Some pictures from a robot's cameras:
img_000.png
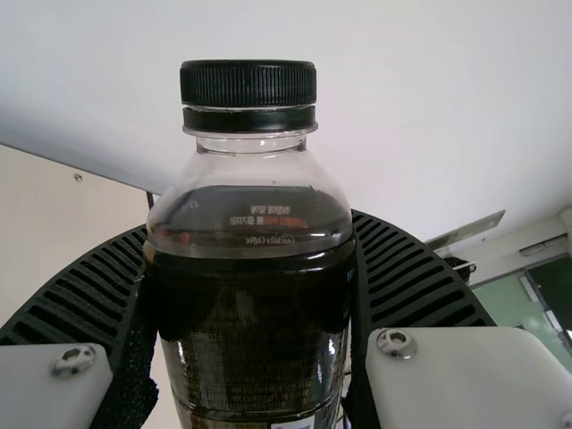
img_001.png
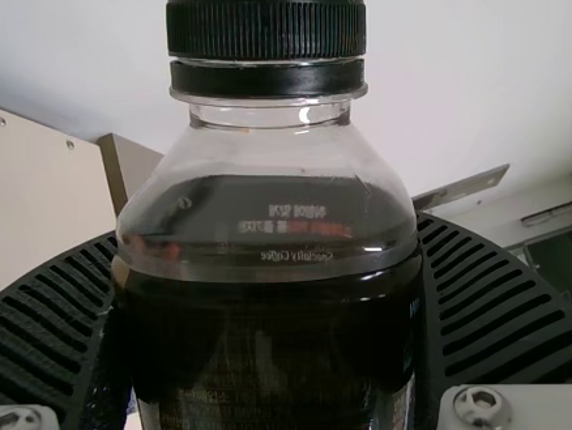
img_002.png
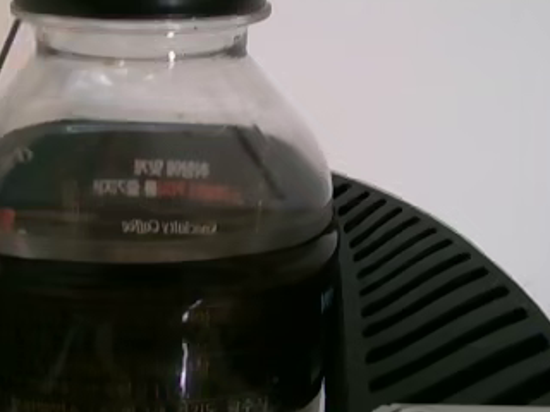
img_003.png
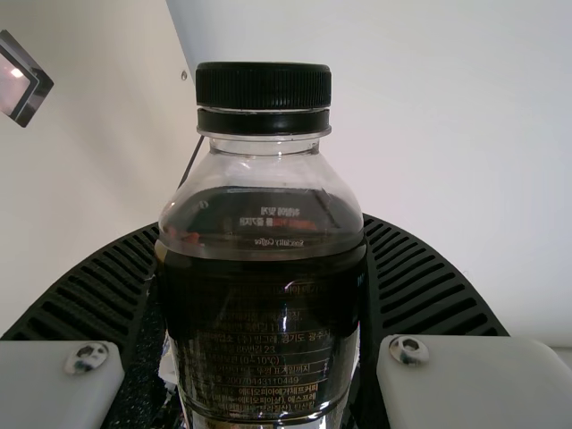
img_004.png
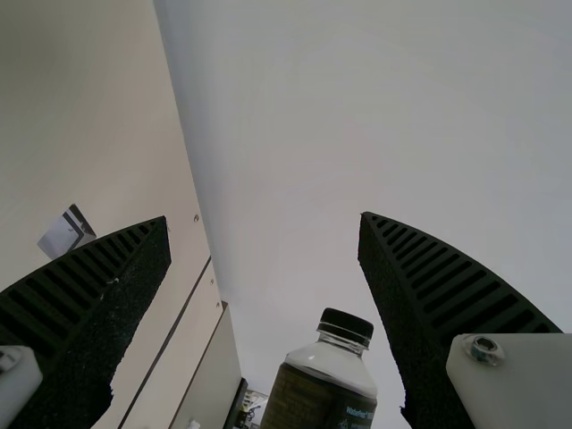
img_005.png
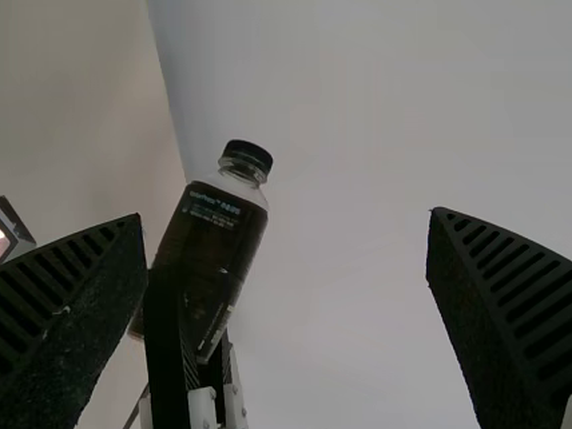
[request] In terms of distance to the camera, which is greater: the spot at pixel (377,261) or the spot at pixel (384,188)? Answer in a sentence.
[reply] As for the spot at pixel (377,261) and the spot at pixel (384,188), the farther away is the spot at pixel (377,261).
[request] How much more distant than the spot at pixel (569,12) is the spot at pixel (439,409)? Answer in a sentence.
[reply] Behind the spot at pixel (569,12), at a greater camera distance, sits the spot at pixel (439,409), by 47.8cm.
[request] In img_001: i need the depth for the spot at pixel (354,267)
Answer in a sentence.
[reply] From the lens, the spot at pixel (354,267) is about 8.8cm away.
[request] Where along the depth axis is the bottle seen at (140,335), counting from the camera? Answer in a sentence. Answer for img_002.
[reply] Along the camera's viewing axis, the bottle seen at (140,335) is 8.4cm out.
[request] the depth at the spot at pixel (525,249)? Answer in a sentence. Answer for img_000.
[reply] From the lens, the spot at pixel (525,249) is about 172.3cm away.
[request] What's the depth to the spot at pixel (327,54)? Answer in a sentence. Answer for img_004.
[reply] From where the picture was taken, the spot at pixel (327,54) is about 41.1cm away.
